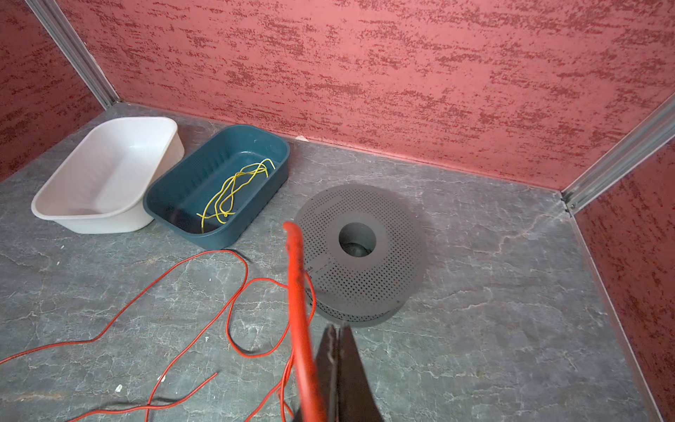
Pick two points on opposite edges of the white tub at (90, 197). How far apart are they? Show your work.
Physical size ≈ 24.3 cm
Opposite edges: (81, 233), (137, 117)
Apparent size = √((137 - 81)² + (233 - 117)²) = 129 px
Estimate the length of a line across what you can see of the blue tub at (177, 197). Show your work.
Physical size ≈ 17.1 cm
Opposite edges: (190, 155), (258, 212)
Apparent size = √((258 - 190)² + (212 - 155)²) = 89 px
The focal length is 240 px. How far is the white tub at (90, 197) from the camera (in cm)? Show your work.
Distance from the camera = focal length · physical size / apparent size = 240 · 24.3 / 129 = 45.2 cm
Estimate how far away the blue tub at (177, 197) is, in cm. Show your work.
Distance from the camera = focal length · physical size / apparent size = 240 · 17.1 / 89 = 46.1 cm
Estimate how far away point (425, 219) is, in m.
0.46
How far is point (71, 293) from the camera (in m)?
0.35
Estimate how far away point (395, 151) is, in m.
0.57
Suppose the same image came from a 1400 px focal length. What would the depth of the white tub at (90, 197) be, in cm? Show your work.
Distance from the camera = focal length · physical size / apparent size = 1400 · 24.3 / 129 = 263.7 cm
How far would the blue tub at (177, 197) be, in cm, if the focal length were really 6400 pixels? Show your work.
Distance from the camera = focal length · physical size / apparent size = 6400 · 17.1 / 89 = 1229.7 cm
